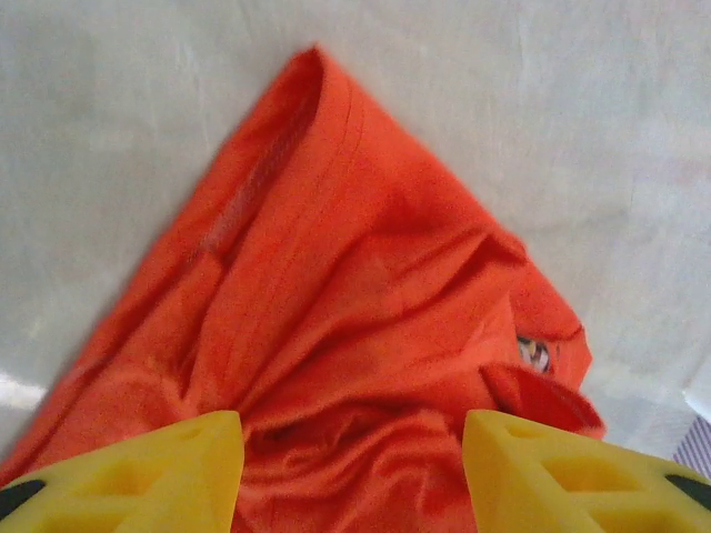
Query: is the t-shirt at (x=356, y=310) behind the worktop at (x=578, y=133) depth-wise
Result: no
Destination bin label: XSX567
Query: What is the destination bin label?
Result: XSX567
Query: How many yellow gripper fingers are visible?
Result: Two
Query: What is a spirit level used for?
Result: A spirit level is used to check whether a surface is horizontal or vertical.
Query: Find the depth of the spot at pixel (x=257, y=237).
Result: 0.142 m
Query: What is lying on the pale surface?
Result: A crumpled red-orange fabric item
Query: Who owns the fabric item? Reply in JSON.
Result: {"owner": null, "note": "can't tell from the photo"}
